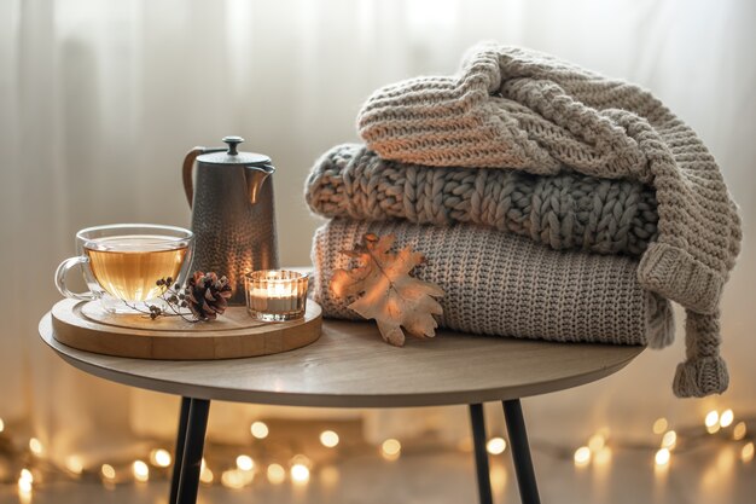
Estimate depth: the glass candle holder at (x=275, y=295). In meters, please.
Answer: Approx. 1.46 meters
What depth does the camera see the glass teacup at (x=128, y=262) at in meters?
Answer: Approx. 1.46 meters
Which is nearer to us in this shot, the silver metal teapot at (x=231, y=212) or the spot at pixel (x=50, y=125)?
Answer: The silver metal teapot at (x=231, y=212)
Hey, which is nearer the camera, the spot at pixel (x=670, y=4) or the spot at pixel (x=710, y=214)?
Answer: The spot at pixel (x=710, y=214)
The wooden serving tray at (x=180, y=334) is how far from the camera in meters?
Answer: Approx. 1.41 meters
